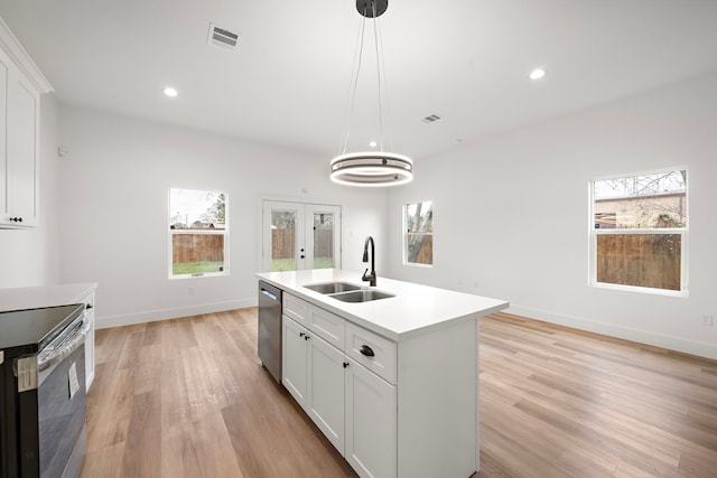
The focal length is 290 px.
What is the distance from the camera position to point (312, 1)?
206 centimetres

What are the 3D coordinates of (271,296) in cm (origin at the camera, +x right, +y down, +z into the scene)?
(-76, 50, 249)

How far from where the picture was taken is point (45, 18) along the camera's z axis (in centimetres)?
223

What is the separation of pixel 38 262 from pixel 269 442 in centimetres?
334

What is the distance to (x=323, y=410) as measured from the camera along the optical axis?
179cm

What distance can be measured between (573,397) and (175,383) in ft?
11.1

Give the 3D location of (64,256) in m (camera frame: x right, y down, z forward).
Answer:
(-3.85, 0.23, 3.73)

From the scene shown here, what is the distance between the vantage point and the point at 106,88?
10.8ft

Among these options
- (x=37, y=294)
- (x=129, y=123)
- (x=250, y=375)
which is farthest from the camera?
(x=129, y=123)

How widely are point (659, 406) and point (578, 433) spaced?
88 cm

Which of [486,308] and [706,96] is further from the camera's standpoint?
[706,96]

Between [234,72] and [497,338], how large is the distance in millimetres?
4310

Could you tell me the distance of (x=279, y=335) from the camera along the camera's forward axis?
2379mm

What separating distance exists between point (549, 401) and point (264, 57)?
388 centimetres

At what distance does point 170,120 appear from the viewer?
4.17 meters

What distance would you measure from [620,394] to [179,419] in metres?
3.45

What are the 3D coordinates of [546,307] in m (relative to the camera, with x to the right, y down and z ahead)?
(2.79, 1.02, 4.24)

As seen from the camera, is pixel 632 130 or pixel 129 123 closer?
pixel 632 130

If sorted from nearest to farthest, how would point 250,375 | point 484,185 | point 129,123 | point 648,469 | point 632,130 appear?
point 648,469 < point 250,375 < point 632,130 < point 129,123 < point 484,185

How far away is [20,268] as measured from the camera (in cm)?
274

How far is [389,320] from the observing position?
1.35 m

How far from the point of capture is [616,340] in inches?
137

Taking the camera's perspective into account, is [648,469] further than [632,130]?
No
